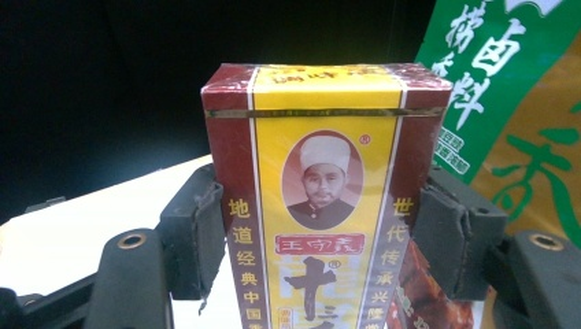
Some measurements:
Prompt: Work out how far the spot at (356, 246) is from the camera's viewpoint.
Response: Maybe 9.4 cm.

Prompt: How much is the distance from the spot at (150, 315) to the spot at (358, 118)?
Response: I get 6.0 cm.

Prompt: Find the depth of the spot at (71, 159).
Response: Approximately 103.4 cm.

